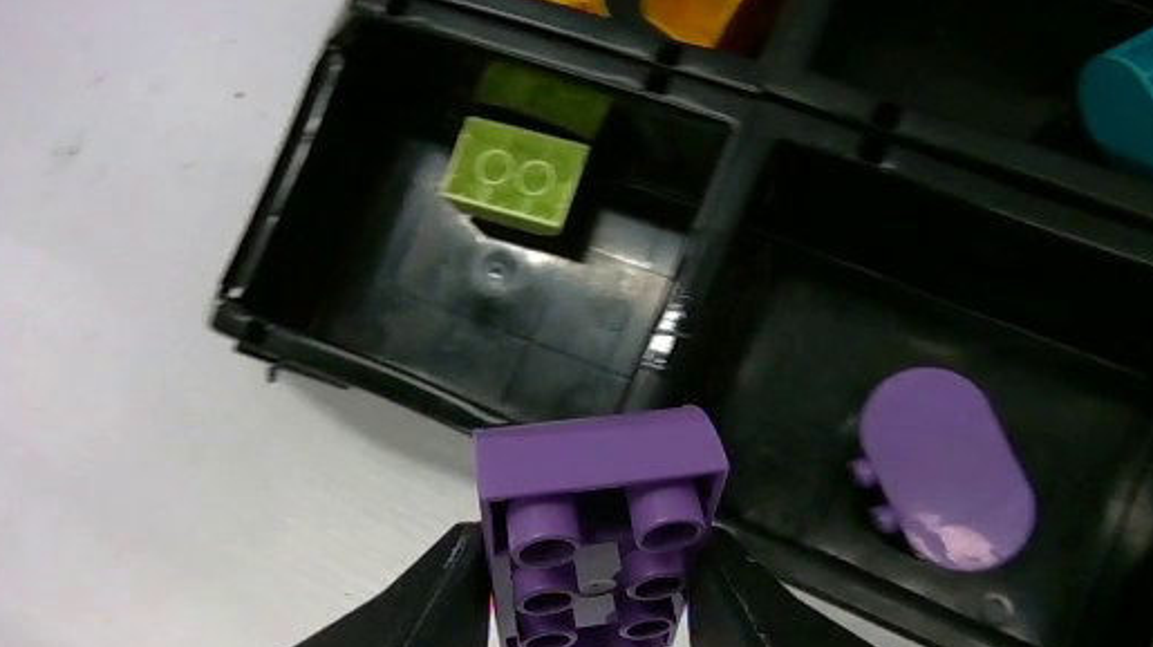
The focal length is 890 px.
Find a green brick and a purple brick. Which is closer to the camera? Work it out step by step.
Green brick: at (513, 177), depth ≈ 32.0 cm
Purple brick: at (598, 504), depth ≈ 12.3 cm
Comparison: 12.3 < 32.0
Closer to the camera: purple brick
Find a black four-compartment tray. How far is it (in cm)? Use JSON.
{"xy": [771, 247], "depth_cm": 31.6}
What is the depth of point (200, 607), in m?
0.347
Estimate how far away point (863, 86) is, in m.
0.319
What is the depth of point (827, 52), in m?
0.255
